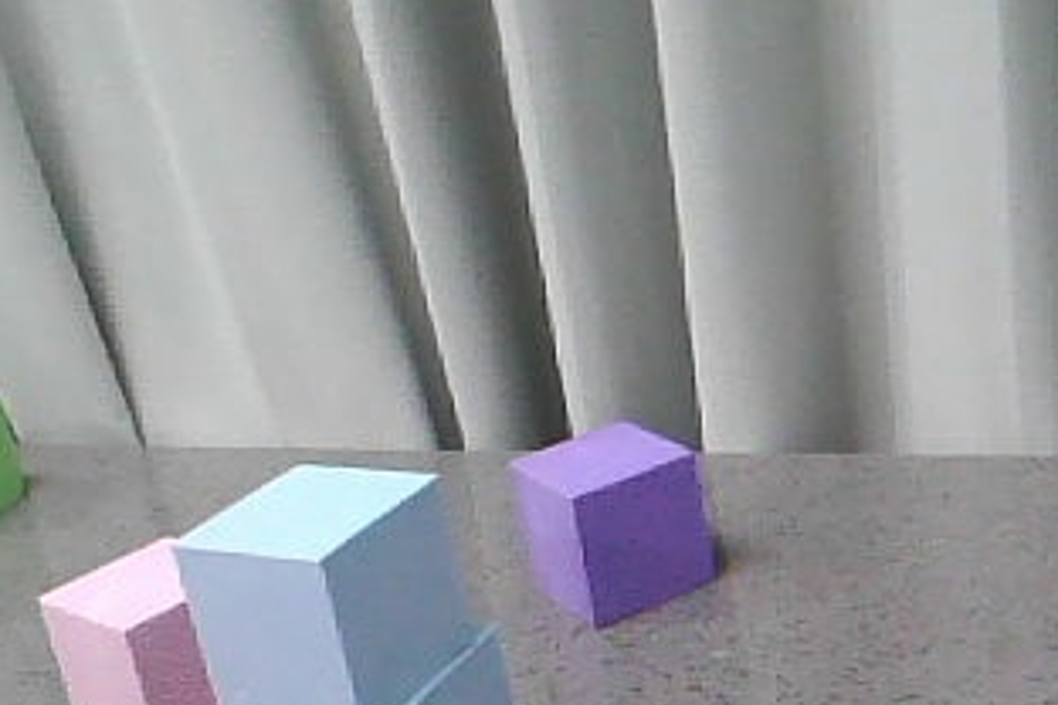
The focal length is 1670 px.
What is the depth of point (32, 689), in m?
0.710
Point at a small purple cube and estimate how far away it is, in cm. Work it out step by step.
Location: (615, 516)
Edge pixels: (589, 436), (647, 610)
Apparent span = sqrt((647 - 589)^2 + (610 - 436)^2) = 183 px
True span: about 7.8 cm
Depth = focal length * true span / apparent span = 1670 * 7.8 / 183 = 71.2 cm
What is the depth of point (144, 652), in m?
0.616
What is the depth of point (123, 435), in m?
0.998
